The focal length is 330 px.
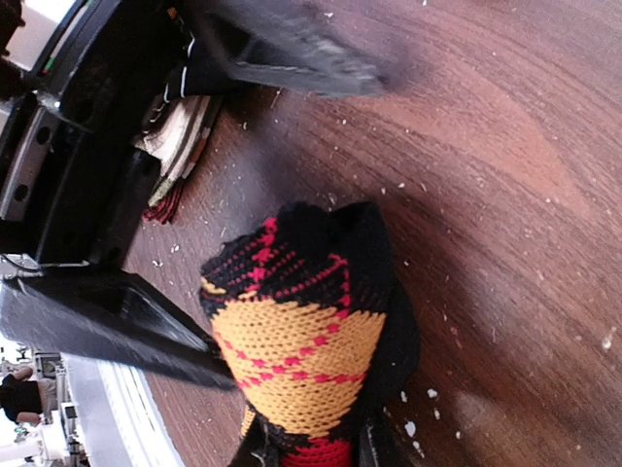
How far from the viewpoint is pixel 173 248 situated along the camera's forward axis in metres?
0.204

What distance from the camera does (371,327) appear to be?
71mm

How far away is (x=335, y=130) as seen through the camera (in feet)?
0.406

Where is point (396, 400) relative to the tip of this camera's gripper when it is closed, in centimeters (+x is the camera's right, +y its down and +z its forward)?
(2.5, 0.1, 0.5)

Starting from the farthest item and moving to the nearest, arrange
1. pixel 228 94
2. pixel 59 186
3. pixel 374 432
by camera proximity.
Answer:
pixel 228 94
pixel 59 186
pixel 374 432

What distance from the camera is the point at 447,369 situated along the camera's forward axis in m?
0.087

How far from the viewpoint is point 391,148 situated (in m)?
0.108

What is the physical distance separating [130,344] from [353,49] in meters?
0.132

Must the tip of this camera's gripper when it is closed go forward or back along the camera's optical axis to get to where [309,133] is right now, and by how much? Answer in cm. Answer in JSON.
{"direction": "forward", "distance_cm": 4.1}

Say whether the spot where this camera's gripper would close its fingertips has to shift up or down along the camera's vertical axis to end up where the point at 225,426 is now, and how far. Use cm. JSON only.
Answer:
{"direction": "down", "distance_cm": 5.1}

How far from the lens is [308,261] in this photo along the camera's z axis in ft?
0.222

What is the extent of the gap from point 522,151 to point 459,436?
0.284 ft

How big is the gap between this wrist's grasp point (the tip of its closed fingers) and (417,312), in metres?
0.042

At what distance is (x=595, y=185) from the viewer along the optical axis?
6.5 cm

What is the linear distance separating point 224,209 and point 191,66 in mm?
79

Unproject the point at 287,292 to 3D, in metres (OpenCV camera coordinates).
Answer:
(-0.006, 0.012, 0.064)

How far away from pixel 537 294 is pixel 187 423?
8.36 inches

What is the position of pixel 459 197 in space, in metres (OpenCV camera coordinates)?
(0.042, -0.010, 0.091)

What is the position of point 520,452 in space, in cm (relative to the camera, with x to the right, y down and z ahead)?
(5.9, 6.4, 6.8)

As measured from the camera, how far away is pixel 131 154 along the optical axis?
0.112 metres

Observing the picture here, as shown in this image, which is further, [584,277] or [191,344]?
[191,344]

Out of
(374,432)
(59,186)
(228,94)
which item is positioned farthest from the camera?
(228,94)

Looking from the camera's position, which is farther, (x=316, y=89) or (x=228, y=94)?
(x=228, y=94)

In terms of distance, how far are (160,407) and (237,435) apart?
0.103 meters

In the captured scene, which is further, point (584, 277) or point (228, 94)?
point (228, 94)

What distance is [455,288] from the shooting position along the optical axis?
3.52 inches

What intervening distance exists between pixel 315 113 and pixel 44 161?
0.105 m
